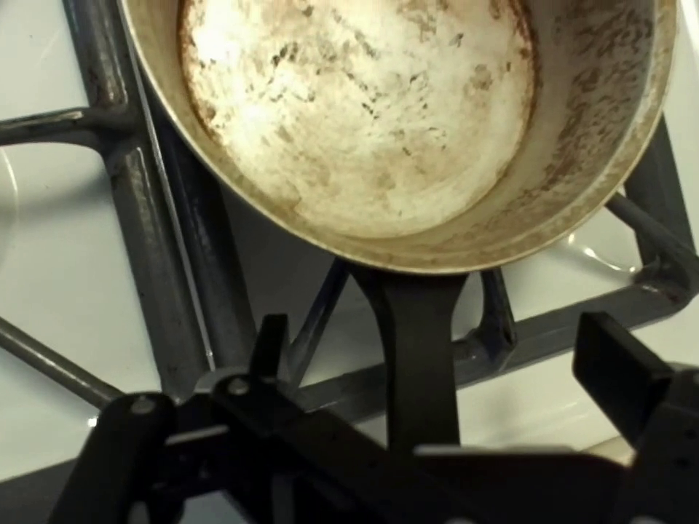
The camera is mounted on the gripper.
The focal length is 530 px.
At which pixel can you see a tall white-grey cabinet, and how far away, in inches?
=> No tall white-grey cabinet in view.
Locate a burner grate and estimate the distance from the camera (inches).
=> (565, 326), 9.8 in
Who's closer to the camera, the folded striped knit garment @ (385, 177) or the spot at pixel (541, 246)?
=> Folded striped knit garment not found.
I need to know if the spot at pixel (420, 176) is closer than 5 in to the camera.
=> No.
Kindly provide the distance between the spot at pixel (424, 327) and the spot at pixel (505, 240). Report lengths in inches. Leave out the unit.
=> 1.3
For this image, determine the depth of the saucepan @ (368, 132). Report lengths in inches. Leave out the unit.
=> 7.5
